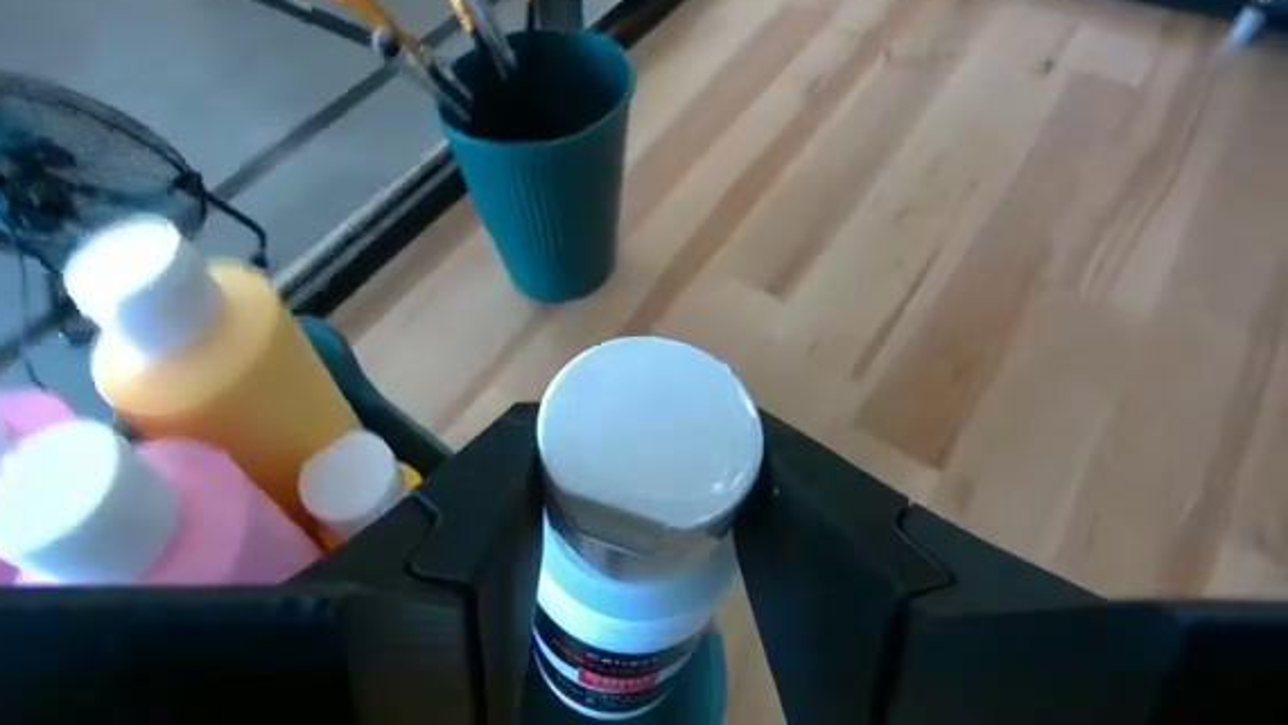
How far away from the viewer does the tall pink squeeze bottle near (105, 511) sit?
13.1 cm
In the real world, how wide is the teal cup near (536, 145)?
6.8 cm
What's the real length of the teal cup near (536, 145), longest dimension?
11.7 cm
The teal cup near (536, 145) and the tall yellow squeeze bottle near (211, 373): which is further from the camera?
the teal cup
Q: distance between the tall pink squeeze bottle near (105, 511) and the teal cup near (536, 145)?
18.4 cm
